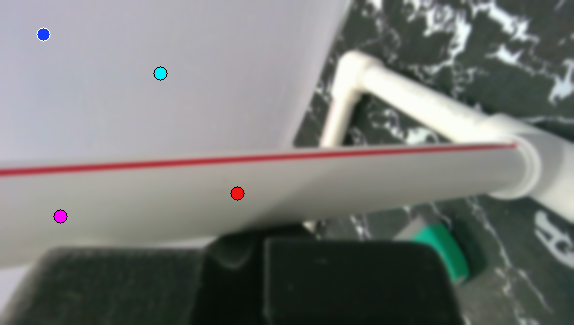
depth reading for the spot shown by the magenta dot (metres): 0.071
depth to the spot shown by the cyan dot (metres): 0.352
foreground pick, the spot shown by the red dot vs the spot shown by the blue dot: spot shown by the red dot
